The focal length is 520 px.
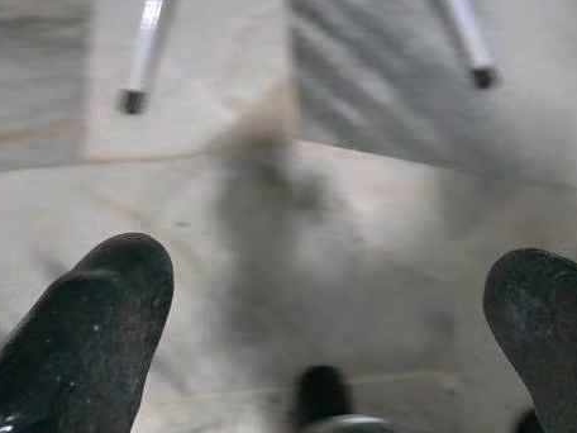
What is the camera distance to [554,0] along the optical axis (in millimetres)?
816

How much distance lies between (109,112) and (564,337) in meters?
0.763

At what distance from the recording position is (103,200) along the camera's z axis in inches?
27.80

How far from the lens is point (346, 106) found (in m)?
0.717

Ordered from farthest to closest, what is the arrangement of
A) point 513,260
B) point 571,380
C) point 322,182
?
point 322,182
point 513,260
point 571,380

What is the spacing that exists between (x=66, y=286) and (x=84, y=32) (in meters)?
0.841

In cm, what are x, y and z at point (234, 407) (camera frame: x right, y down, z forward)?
(-6.6, 23.4, 62.1)

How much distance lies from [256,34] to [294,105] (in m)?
0.129

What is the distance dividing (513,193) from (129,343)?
739 millimetres

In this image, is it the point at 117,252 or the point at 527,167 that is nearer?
the point at 117,252

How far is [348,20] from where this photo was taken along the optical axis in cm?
75.7

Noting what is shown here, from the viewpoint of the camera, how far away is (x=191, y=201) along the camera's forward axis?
68.6cm

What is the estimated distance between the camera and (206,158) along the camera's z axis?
700 mm

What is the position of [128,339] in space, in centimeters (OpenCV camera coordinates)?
(-2.5, 1.9, 7.8)

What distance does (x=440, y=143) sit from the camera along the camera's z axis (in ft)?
2.357

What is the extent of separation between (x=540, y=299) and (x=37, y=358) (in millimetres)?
75

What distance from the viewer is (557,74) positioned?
2.583ft

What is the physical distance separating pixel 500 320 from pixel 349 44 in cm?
70.5

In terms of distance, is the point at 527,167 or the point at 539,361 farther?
the point at 527,167

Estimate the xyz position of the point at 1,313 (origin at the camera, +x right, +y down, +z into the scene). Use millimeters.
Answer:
(-381, 129, 676)

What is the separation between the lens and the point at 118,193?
0.705m

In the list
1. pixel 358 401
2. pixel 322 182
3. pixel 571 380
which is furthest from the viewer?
pixel 322 182
